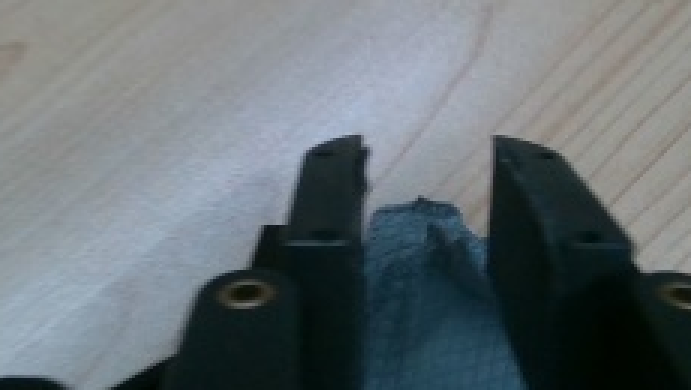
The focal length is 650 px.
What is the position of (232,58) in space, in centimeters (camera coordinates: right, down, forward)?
(-2.4, -3.0, 14.0)

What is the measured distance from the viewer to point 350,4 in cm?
14.7

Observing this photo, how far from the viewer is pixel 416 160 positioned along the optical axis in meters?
0.135

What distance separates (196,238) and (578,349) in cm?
7.6

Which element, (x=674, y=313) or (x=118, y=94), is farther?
(x=118, y=94)

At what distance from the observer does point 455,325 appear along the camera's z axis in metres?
0.104

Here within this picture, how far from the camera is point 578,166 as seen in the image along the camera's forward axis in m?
0.137

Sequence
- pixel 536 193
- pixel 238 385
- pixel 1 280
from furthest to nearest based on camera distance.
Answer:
pixel 1 280
pixel 536 193
pixel 238 385

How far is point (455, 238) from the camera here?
110 mm

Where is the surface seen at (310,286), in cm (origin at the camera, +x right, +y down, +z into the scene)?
(-0.4, 1.0, 7.5)

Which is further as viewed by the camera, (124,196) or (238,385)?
(124,196)

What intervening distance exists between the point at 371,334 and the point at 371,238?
0.054 feet

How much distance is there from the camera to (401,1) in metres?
0.148

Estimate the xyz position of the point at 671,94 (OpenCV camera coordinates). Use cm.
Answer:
(7.4, -2.3, 14.4)

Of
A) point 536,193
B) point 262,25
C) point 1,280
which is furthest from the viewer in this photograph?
point 262,25

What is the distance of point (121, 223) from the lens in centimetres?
12.7

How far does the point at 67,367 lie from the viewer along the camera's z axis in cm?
11.8

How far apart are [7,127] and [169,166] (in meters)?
0.034

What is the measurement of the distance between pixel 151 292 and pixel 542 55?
0.097 metres

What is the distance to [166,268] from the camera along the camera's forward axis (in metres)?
0.125

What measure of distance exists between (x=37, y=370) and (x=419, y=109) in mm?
88

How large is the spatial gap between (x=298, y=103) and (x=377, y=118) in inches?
0.66
